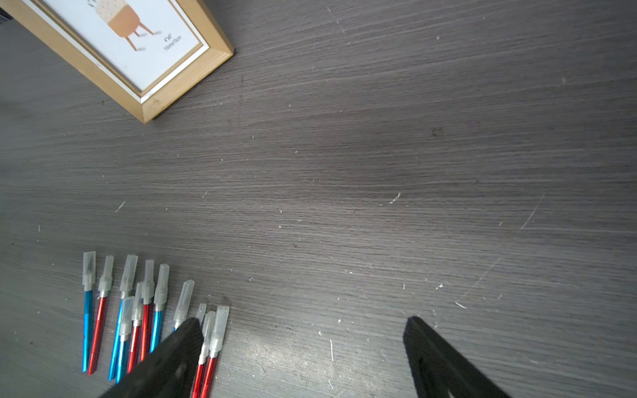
Query: Which way must you shift to be aligned with the whitish protective cap at (89, 254): left or right? Reply in plain English.
Result: It's left for the whitish protective cap at (89, 254).
Query: How far is it, along the gripper's heading, from the fingertips to the whitish protective cap at (89, 254), in inches? Reply in plain English.
Result: About 6.6 in.
